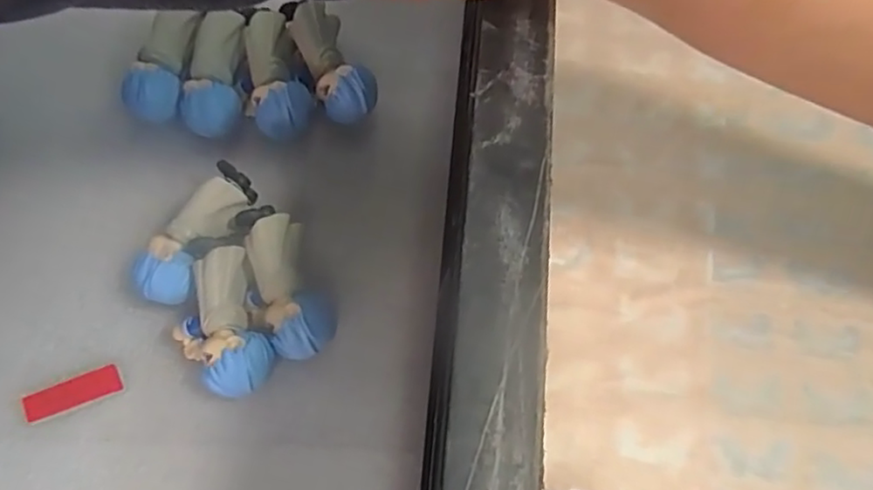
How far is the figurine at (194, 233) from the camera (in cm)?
26.1
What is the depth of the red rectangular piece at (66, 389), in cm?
24.8
